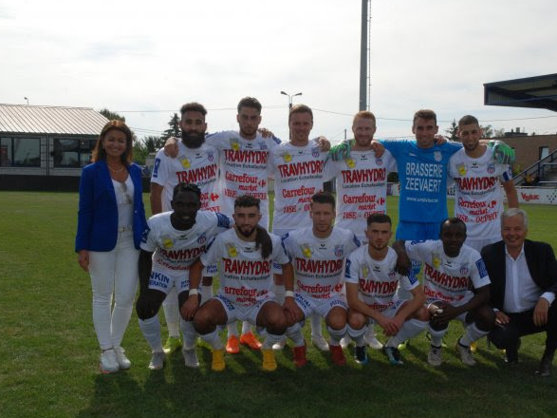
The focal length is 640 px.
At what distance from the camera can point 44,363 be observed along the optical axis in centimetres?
498

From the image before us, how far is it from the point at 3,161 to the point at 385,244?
37606 mm

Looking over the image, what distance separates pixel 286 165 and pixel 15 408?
2863 mm

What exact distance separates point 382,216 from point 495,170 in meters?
1.25

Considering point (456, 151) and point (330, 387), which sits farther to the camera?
point (456, 151)

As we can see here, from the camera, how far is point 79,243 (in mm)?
4735

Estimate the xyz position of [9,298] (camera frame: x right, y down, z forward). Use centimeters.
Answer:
(-300, 100, 731)

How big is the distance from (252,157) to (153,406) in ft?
8.01

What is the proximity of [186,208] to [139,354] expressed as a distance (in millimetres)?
1364

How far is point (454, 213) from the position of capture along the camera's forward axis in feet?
18.8

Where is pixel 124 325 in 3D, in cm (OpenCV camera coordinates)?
(-118, 89, 498)

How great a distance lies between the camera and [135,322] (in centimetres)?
645

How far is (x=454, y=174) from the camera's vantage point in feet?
18.4

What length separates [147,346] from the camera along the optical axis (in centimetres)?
557

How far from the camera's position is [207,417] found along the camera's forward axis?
3.89 meters

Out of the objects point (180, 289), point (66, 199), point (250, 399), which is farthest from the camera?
point (66, 199)

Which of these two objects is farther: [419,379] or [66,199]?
[66,199]

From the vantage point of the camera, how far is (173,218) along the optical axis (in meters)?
4.91

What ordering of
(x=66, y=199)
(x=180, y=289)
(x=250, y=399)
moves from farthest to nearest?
(x=66, y=199) > (x=180, y=289) > (x=250, y=399)

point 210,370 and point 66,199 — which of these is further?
point 66,199

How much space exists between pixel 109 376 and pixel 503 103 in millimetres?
35149

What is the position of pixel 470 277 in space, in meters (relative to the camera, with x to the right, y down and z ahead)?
(1.52, 0.54, 5.04)

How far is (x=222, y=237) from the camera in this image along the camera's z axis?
16.6ft
